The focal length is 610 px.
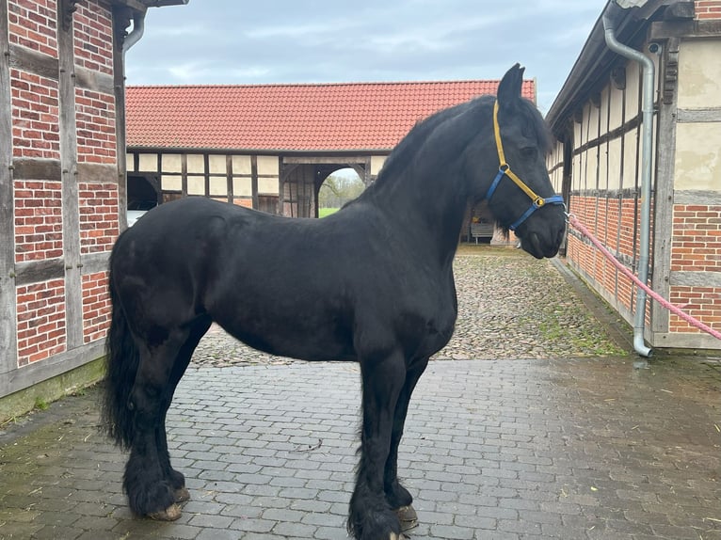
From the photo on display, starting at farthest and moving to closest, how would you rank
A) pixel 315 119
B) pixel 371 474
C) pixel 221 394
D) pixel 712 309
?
pixel 315 119 > pixel 712 309 > pixel 221 394 > pixel 371 474

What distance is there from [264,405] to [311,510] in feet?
6.50

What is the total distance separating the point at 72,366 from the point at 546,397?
168 inches

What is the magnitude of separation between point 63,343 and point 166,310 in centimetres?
260

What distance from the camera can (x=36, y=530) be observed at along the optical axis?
10.2ft

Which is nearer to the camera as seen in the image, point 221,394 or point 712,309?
point 221,394

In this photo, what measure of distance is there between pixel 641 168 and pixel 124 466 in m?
6.79

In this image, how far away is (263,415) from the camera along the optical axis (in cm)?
498

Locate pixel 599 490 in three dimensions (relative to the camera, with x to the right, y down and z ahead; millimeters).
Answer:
(1410, 1304, 3596)

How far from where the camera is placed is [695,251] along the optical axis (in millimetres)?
6863

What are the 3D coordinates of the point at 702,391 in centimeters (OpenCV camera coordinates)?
(308, 110, 548)

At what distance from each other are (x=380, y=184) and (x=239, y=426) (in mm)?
2492

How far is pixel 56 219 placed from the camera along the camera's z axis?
5.25 meters

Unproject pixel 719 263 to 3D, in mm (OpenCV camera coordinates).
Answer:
(4029, -69, 6828)

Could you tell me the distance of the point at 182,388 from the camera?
5.75 m

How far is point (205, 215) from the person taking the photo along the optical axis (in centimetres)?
333

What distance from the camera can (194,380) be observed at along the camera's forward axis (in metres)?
6.03

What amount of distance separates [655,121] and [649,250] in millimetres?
1488

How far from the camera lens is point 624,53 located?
6.88m

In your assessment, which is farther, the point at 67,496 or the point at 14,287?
the point at 14,287

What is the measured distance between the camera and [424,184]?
119 inches

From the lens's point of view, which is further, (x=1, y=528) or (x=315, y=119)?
(x=315, y=119)

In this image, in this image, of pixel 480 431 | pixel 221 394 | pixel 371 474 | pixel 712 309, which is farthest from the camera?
pixel 712 309
